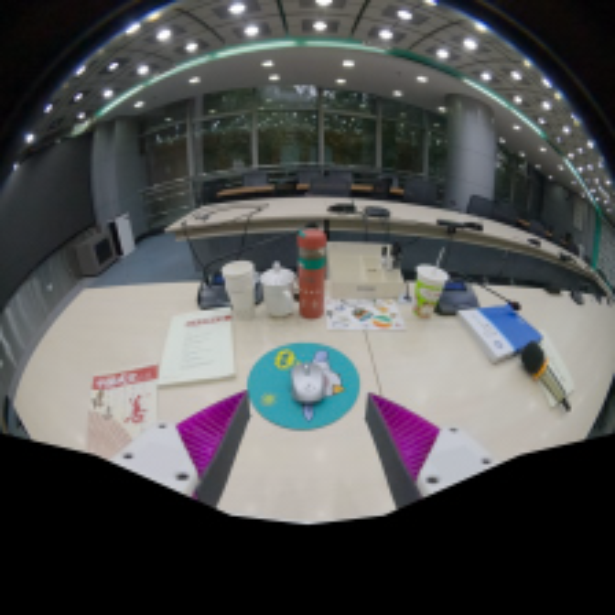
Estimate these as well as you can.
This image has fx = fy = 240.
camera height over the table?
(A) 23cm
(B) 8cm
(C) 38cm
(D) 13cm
(C)
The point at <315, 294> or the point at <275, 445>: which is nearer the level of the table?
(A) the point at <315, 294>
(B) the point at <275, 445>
(B)
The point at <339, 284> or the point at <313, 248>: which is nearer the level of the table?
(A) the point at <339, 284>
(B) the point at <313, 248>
(A)
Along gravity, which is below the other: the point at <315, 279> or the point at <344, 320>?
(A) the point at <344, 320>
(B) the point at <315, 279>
(A)
